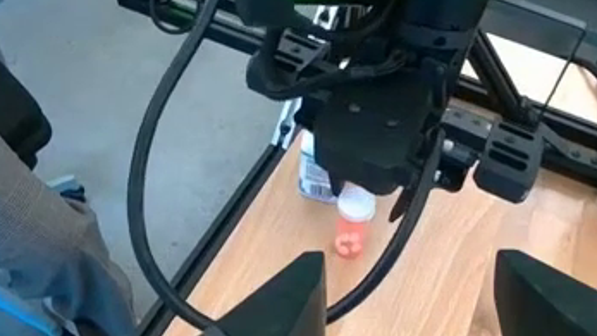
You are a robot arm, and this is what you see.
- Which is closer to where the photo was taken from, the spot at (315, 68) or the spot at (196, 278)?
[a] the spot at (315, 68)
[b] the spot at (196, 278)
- [a]
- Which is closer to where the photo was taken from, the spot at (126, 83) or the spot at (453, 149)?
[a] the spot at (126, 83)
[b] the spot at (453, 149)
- [b]
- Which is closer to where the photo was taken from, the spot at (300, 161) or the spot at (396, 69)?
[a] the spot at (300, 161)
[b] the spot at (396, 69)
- [b]
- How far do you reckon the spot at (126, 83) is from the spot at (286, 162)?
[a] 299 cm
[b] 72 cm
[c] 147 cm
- [c]
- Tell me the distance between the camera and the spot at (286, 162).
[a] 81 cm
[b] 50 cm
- [b]
